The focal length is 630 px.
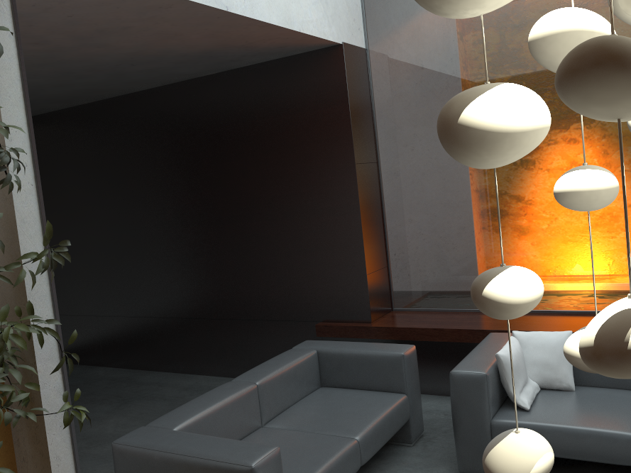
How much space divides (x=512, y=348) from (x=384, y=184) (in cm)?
228

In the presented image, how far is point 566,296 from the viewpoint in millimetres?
5088

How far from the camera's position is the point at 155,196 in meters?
6.56

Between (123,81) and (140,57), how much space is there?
1010 millimetres

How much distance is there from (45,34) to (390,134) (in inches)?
116

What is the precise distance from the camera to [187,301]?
6517mm

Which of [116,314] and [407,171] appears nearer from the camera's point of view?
[407,171]

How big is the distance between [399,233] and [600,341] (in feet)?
17.4

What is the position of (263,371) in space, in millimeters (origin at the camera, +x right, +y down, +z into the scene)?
(-342, 888, 4159)

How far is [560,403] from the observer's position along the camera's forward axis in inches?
149

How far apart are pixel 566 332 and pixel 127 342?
4.82m

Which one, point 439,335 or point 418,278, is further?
point 418,278

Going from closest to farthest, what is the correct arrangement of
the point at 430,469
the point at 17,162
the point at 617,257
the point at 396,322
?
1. the point at 17,162
2. the point at 430,469
3. the point at 617,257
4. the point at 396,322

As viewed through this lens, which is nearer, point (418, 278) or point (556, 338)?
point (556, 338)

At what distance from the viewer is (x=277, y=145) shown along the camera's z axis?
18.8 feet

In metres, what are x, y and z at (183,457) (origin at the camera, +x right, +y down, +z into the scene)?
(-0.62, 1.05, 2.98)

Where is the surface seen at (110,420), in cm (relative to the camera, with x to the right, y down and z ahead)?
(-178, 160, 548)

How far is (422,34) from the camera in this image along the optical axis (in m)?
5.40

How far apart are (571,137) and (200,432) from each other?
3522 millimetres

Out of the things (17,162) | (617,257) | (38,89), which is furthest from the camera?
(38,89)

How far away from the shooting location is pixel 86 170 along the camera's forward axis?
703cm

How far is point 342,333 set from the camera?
5520 mm

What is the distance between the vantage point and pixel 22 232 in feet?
8.74
